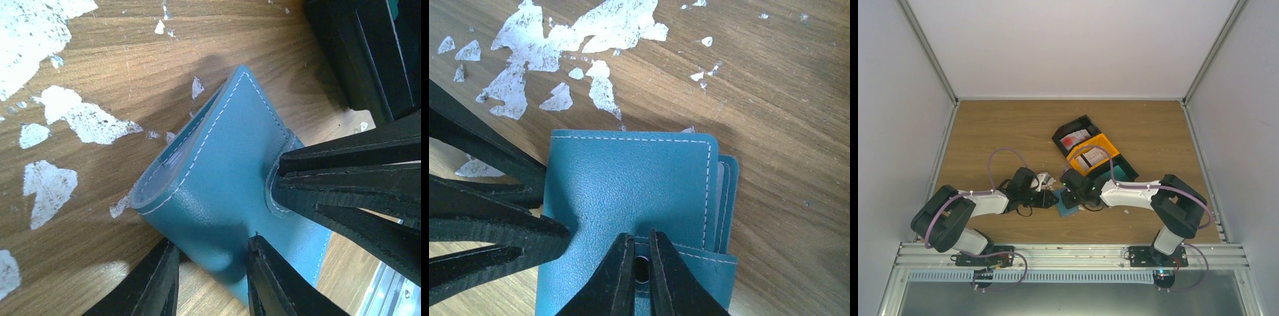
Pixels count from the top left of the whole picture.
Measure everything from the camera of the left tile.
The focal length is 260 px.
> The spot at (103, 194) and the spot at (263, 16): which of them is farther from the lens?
the spot at (263, 16)
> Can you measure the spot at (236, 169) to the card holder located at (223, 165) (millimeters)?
6 mm
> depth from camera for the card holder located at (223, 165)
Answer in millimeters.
89 mm
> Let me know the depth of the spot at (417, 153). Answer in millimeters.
84 mm
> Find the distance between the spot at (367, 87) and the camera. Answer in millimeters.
163 mm
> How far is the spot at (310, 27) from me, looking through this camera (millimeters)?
172 mm
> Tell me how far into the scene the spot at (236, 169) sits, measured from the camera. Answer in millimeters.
93 mm
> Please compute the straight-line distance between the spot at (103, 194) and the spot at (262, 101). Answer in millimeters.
71 mm
